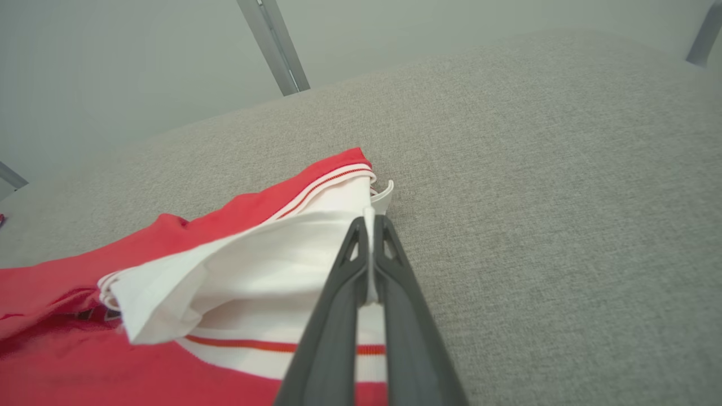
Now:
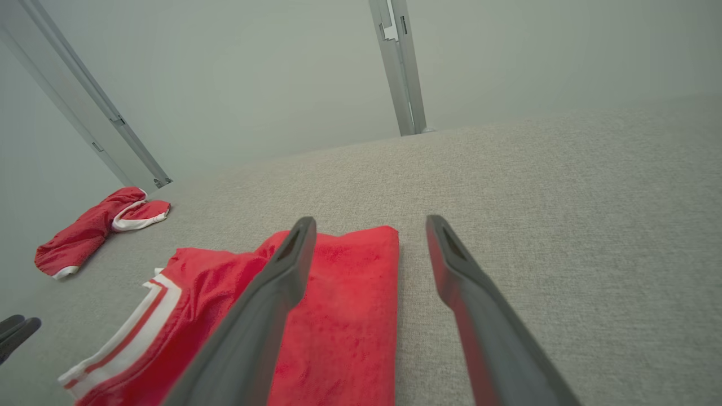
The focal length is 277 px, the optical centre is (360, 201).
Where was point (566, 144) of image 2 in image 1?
[396, 96]
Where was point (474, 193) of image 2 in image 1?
[304, 153]
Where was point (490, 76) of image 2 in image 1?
[362, 39]
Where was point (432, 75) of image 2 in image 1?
[305, 40]
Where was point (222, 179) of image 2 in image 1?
[66, 176]
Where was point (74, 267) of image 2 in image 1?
out of view
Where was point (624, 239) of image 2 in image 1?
[413, 177]
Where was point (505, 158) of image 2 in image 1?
[340, 116]
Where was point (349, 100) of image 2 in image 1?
[223, 72]
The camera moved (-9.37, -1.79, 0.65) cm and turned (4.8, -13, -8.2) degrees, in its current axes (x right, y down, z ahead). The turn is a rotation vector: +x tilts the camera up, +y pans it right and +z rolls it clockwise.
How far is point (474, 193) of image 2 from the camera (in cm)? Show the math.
Same point in image 1: (304, 153)
Lens distortion: small
Without the rotation = (304, 153) rotated by (-4.8, 13, 8.2) degrees = (373, 174)
Parallax in x = 373 - 474 = -101 px
Pixels from centre = 373 - 360 = 13 px
Depth = (focal length × move right - pixels from centre × move ahead) / parallax = (277 × (-9.37) - 13 × 0.65) / (-101) = (-2595.49 - 8.45) / (-101) = -2603.94 / (-101) = 25.8 cm
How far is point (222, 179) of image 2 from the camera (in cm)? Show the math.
Same point in image 1: (66, 176)
Lens distortion: too large to triangulate
Estimated depth ≈ 48.5 cm
